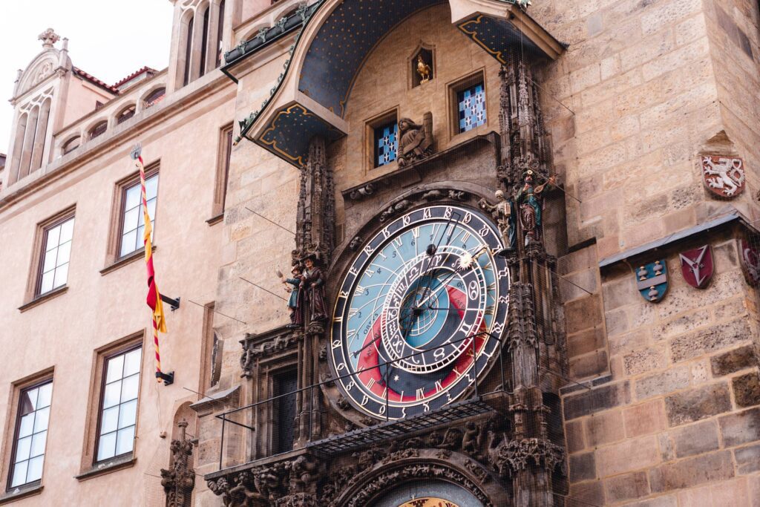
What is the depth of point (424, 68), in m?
14.406
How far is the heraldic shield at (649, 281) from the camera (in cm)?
1121.9
